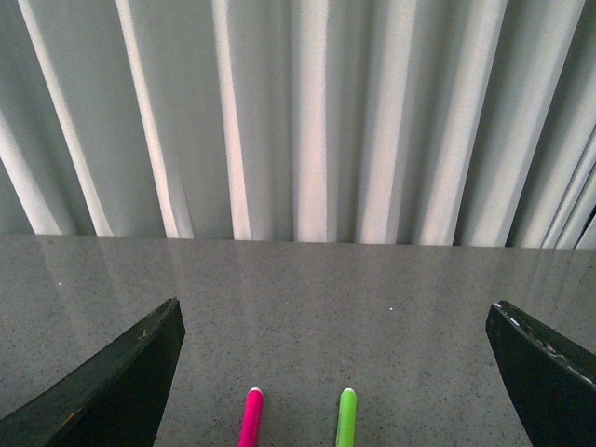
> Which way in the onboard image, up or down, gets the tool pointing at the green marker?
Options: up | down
down
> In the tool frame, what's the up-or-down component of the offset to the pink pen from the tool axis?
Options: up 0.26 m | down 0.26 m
down 0.26 m
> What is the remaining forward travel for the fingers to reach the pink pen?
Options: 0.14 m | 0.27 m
0.14 m
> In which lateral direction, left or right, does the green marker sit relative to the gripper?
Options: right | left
right
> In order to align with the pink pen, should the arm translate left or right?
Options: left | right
left
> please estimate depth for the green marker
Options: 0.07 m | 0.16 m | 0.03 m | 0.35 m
0.35 m
